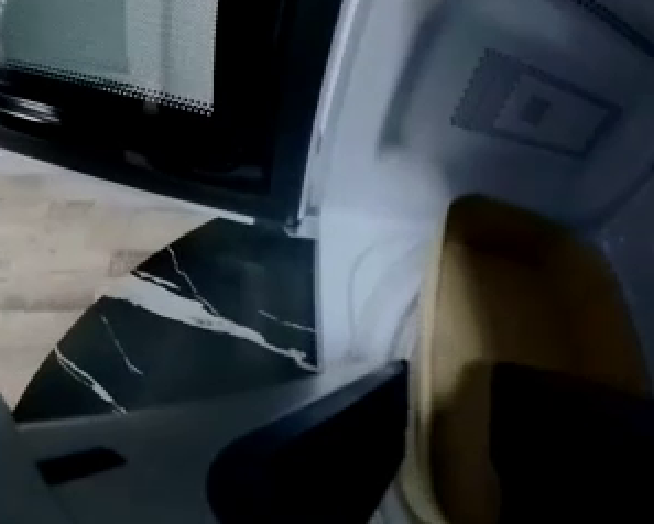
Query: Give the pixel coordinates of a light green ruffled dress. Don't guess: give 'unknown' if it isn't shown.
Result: unknown
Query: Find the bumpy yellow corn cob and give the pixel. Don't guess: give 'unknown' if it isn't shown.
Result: unknown
